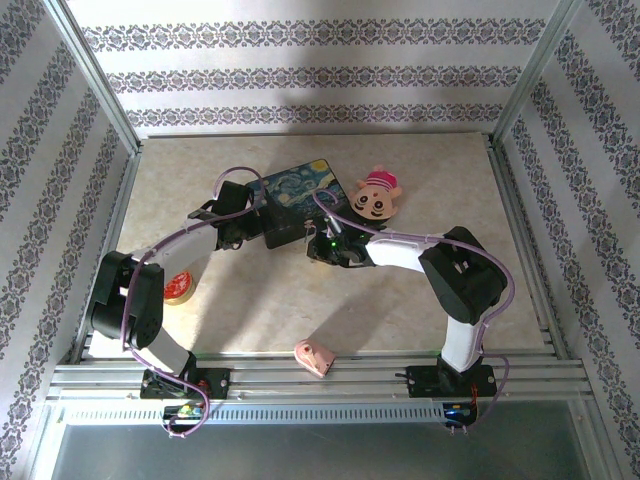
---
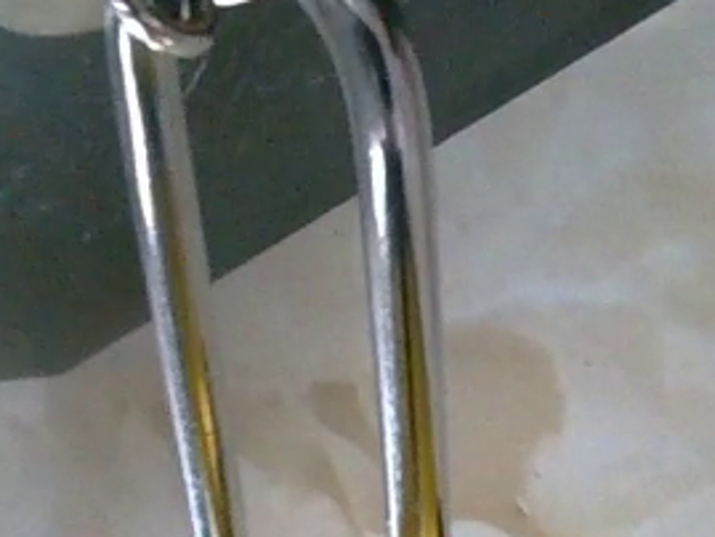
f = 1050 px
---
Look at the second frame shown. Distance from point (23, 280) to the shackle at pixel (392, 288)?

8.0 cm

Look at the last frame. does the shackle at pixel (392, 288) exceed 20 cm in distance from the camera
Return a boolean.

false

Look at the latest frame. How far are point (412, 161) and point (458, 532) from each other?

6.7 cm

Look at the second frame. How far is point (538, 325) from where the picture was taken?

11.6 cm

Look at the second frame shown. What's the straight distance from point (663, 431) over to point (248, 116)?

5.3 cm

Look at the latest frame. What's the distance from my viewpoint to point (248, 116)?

10.9 cm

